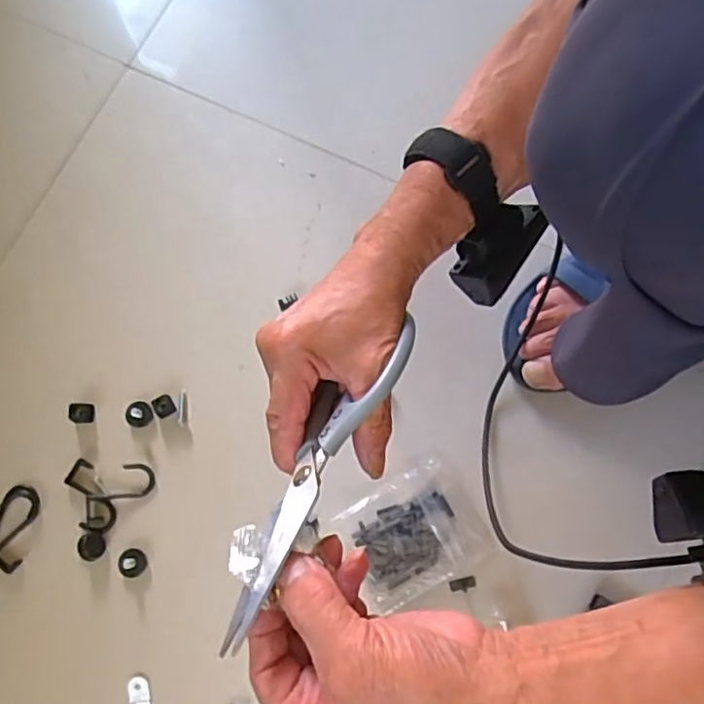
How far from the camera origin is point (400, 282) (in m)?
0.36

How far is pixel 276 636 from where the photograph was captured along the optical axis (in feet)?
0.99

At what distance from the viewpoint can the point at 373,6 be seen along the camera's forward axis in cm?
66.0

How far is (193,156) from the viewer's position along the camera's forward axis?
0.57m

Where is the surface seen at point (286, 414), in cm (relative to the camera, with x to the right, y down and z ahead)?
(-3.6, 3.4, 34.6)

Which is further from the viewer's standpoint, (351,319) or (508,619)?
(508,619)

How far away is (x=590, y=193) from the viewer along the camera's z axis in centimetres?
18.3

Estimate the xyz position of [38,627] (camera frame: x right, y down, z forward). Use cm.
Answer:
(-23.6, 20.8, 47.9)

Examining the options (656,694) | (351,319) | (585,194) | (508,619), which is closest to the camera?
(585,194)

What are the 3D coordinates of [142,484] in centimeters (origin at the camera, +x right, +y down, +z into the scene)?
(-16.5, 10.4, 50.0)

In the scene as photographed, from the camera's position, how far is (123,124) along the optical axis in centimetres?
57.2

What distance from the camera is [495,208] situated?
1.264 feet

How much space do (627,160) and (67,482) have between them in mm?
468

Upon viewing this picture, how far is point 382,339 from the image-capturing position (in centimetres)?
35.3

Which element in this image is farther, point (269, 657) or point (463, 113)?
point (463, 113)

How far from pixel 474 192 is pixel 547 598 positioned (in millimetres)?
318

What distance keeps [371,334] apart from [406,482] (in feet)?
0.60

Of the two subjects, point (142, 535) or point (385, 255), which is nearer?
point (385, 255)

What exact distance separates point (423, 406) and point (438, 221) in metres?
0.19

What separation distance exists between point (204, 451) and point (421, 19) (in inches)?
19.87

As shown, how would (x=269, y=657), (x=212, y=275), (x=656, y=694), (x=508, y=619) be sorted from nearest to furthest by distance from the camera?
1. (x=656, y=694)
2. (x=269, y=657)
3. (x=508, y=619)
4. (x=212, y=275)

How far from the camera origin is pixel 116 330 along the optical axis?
0.53 m

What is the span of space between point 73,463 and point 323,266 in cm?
25.7
